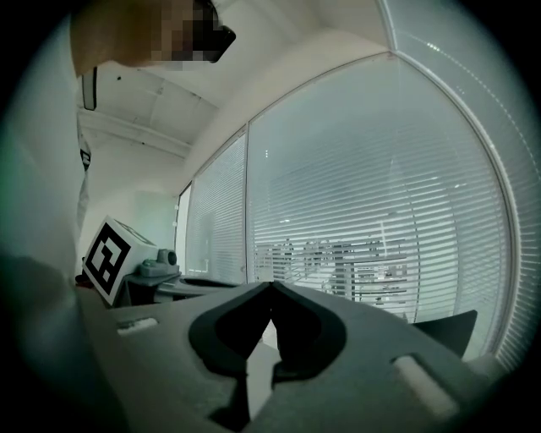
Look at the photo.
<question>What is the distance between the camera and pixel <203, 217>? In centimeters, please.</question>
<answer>112.0 cm</answer>
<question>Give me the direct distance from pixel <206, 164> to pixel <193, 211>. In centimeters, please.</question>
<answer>55.9 cm</answer>
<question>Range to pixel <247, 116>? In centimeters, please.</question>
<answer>95.0 cm</answer>
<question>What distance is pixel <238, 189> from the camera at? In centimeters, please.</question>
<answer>82.0 cm</answer>
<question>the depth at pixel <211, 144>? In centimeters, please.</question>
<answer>135.0 cm</answer>
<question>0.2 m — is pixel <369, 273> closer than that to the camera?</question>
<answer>no</answer>
